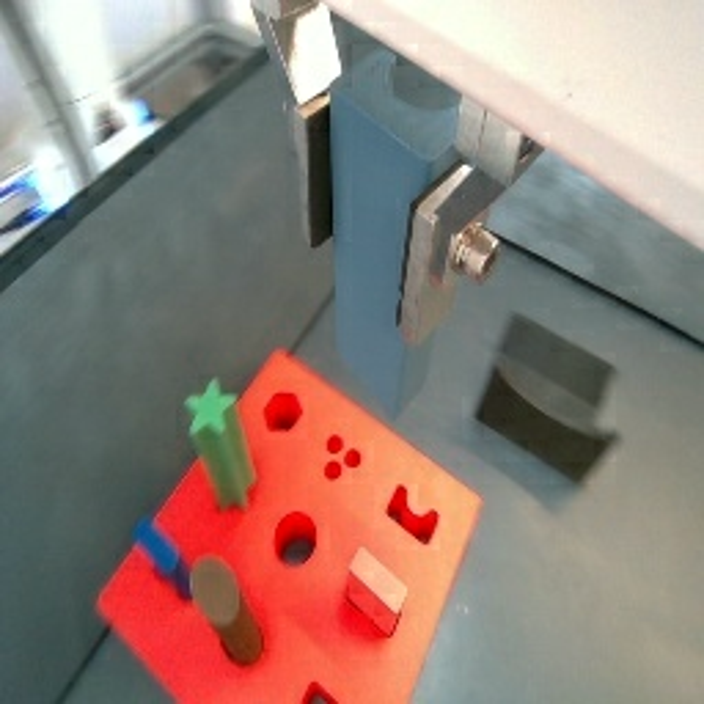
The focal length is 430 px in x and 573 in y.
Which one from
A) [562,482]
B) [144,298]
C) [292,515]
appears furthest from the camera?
[562,482]

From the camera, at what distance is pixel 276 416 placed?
0.44m

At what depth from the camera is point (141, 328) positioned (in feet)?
1.31

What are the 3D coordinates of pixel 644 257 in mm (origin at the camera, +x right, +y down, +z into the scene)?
(382, -93, 541)

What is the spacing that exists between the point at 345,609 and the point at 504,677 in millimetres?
147

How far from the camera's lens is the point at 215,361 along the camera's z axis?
17.52 inches

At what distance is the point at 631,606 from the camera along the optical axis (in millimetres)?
388

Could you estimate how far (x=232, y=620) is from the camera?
24.0 centimetres

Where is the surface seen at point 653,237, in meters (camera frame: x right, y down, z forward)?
(0.389, -0.111, 0.537)

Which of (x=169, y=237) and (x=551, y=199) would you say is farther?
(x=551, y=199)

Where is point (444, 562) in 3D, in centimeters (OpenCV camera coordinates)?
(8.3, 12.9, 35.5)

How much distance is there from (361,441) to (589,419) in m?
0.26

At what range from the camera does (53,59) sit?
0.48 m

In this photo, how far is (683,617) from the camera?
38.5cm

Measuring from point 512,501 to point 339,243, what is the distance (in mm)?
350

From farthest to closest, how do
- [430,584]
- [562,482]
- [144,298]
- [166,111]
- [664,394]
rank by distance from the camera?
[166,111], [664,394], [562,482], [144,298], [430,584]

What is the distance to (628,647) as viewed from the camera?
1.223 ft

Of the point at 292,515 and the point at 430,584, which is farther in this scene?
the point at 292,515

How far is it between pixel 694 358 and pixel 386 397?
528mm

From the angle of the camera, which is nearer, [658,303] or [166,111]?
[658,303]

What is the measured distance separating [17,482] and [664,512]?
1.924 ft

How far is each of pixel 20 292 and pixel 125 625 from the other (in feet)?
0.70

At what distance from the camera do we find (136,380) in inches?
15.47
